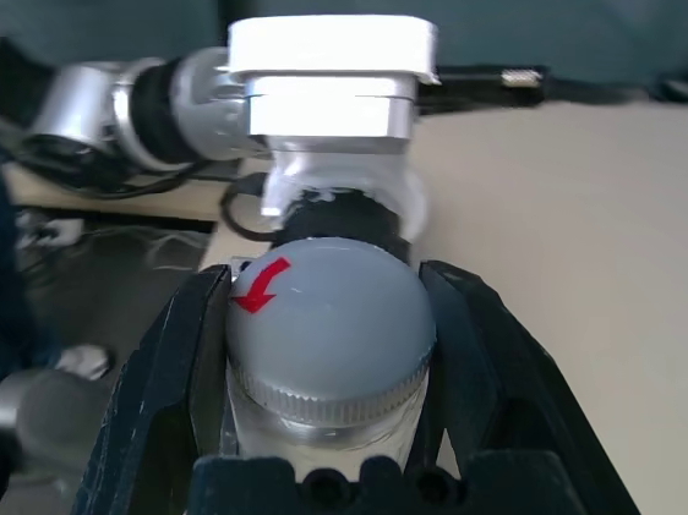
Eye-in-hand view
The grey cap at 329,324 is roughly 5.1 cm across.
